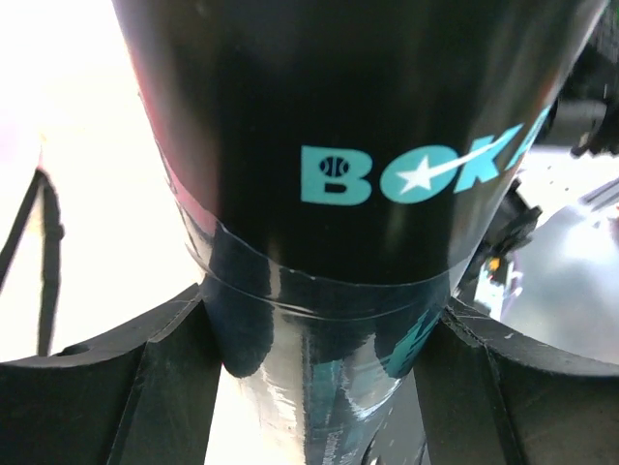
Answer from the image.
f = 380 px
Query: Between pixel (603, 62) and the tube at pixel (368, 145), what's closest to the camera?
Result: The tube at pixel (368, 145).
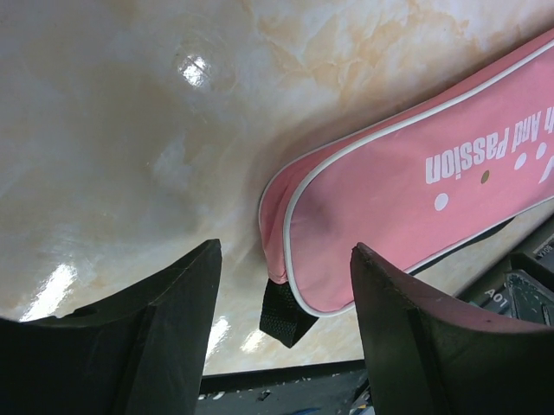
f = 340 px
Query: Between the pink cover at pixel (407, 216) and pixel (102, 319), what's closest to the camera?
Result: Pixel (102, 319).
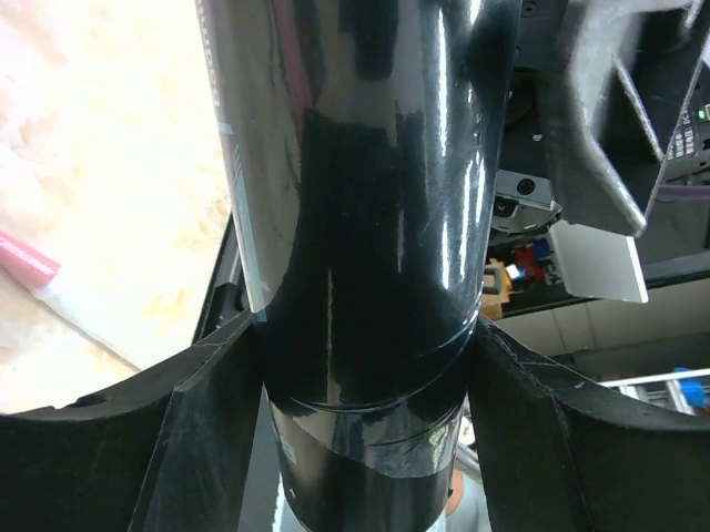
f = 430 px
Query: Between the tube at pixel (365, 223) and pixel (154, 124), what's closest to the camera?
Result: The tube at pixel (365, 223).
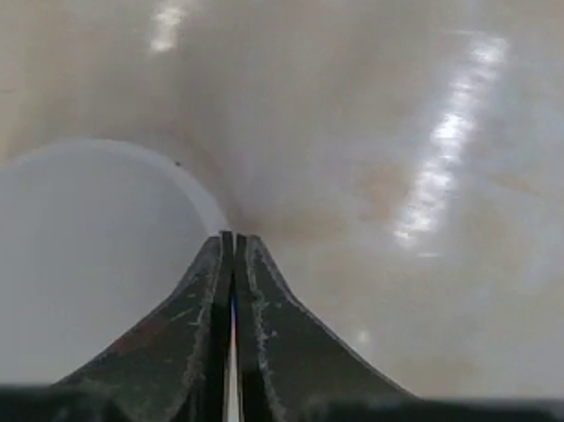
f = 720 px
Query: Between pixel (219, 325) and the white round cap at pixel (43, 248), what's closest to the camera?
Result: Pixel (219, 325).
